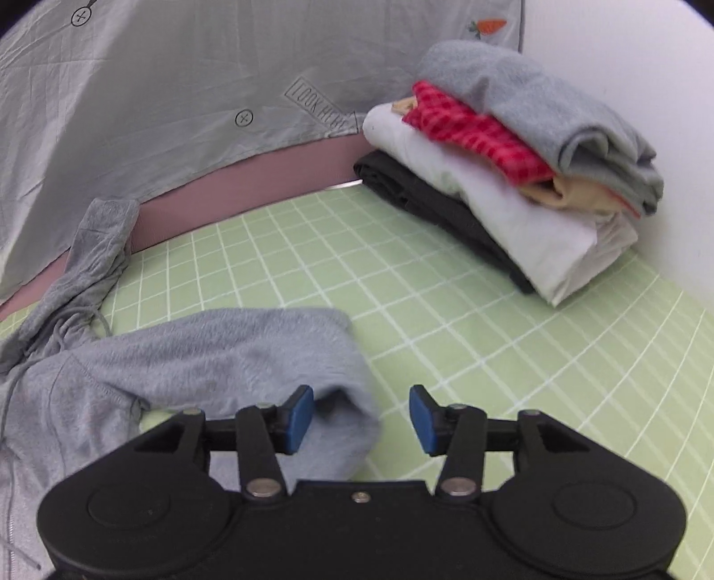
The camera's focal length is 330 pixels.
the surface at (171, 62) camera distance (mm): 278
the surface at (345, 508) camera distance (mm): 51
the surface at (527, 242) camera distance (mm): 262
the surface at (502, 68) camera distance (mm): 219
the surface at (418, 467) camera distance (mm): 192
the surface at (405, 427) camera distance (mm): 214
